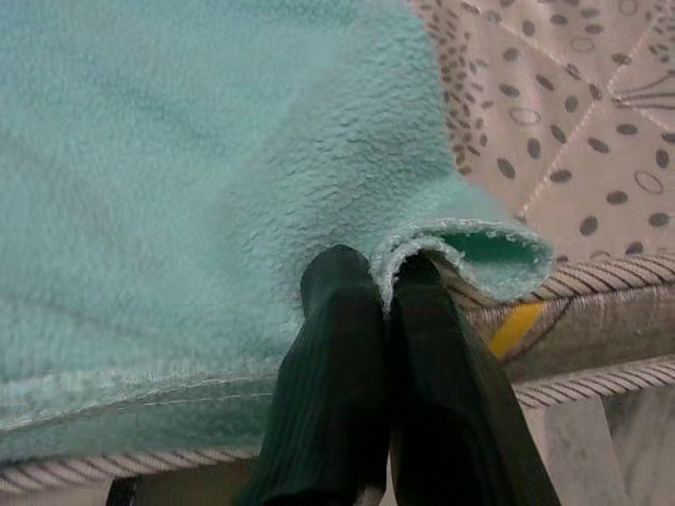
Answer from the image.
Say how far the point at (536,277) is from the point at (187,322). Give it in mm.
82 millimeters

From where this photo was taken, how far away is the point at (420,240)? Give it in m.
0.086 meters

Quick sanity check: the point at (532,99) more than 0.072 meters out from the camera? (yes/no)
yes

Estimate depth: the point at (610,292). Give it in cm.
11.2 centimeters

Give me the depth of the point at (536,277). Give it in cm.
10.6 centimeters

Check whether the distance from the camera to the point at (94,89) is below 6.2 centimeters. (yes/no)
no

